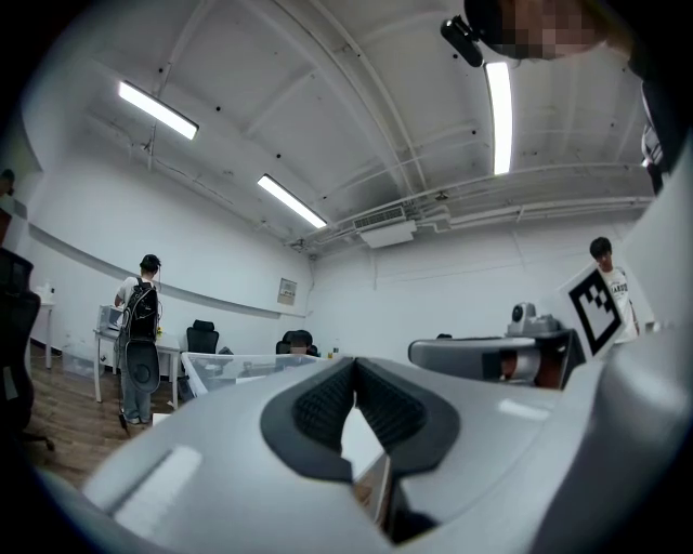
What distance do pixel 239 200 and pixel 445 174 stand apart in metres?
3.385

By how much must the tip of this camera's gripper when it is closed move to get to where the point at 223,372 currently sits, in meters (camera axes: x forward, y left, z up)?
(0.386, 0.510, -0.336)

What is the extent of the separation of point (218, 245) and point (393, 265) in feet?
10.314

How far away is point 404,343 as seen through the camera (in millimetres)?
2430

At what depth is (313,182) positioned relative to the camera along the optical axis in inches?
93.12

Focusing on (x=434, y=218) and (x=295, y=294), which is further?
(x=295, y=294)

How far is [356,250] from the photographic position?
3529 mm

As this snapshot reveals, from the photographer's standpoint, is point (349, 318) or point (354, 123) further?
point (349, 318)

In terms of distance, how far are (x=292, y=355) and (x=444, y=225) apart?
2616 millimetres

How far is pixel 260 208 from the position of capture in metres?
2.626

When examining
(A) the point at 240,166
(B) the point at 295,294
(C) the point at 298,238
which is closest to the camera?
(A) the point at 240,166

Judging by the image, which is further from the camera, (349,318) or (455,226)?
(349,318)

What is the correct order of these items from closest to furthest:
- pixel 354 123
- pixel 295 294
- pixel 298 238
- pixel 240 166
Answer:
1. pixel 354 123
2. pixel 240 166
3. pixel 298 238
4. pixel 295 294

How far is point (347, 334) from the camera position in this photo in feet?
9.874

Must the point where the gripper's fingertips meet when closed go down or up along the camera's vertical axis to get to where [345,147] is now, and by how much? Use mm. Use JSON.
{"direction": "up", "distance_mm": 1749}

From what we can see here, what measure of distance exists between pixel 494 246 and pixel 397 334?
84.32 inches

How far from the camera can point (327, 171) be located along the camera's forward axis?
2186mm

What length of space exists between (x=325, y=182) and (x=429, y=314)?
2662mm

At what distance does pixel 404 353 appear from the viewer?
7.810 feet

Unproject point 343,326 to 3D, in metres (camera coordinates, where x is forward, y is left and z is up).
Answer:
(3.105, 0.117, -1.000)

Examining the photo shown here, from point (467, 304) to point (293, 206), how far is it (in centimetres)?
287.2

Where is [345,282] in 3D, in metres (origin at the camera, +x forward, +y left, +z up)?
(3.411, 0.080, -0.161)

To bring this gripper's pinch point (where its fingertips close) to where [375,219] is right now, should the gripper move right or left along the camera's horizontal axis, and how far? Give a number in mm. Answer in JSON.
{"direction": "right", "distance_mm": 386}

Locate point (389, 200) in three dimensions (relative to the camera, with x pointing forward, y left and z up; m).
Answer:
(2.720, -0.704, 1.337)

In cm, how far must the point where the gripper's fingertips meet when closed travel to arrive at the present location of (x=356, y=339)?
298.9

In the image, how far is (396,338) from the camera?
2.524m

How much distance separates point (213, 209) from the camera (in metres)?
2.246
